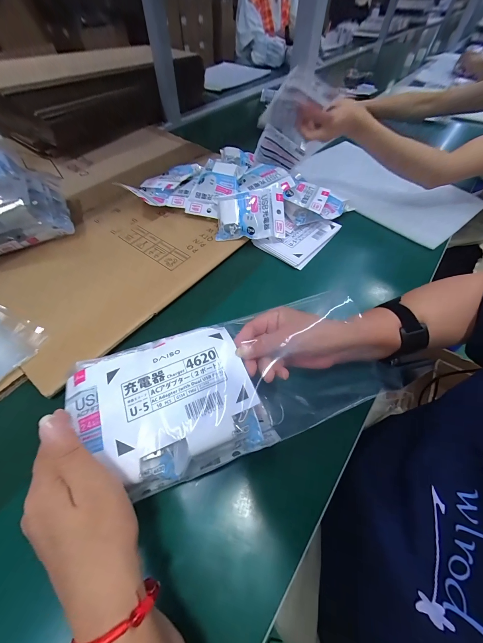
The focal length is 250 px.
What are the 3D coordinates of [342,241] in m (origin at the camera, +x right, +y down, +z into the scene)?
(0.229, -0.182, 0.558)

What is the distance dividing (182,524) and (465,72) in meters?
1.76

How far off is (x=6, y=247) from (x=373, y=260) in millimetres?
746

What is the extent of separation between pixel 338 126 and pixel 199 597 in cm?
68.5

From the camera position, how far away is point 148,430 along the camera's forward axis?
0.23m

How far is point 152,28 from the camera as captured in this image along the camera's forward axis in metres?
0.67

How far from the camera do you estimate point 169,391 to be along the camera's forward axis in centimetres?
24.6

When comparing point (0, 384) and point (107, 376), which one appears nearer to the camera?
point (107, 376)

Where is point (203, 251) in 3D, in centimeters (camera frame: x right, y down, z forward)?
(-7.0, -12.7, 44.9)

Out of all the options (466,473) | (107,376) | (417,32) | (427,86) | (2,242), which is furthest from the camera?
(417,32)

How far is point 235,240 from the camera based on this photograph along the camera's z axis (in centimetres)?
46.3

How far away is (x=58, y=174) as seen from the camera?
602 millimetres

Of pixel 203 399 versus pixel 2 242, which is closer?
pixel 203 399

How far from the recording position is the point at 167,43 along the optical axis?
687 mm

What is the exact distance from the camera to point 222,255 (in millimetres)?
456

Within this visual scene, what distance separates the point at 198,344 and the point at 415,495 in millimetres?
250

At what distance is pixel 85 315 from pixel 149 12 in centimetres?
82.7

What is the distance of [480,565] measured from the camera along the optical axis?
15.1 cm

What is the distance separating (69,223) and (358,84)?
1287mm

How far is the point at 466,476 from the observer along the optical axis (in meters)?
0.20

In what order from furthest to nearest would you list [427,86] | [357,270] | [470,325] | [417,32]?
[417,32]
[427,86]
[357,270]
[470,325]

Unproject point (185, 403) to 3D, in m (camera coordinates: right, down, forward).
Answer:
(-0.055, 0.080, 0.239)
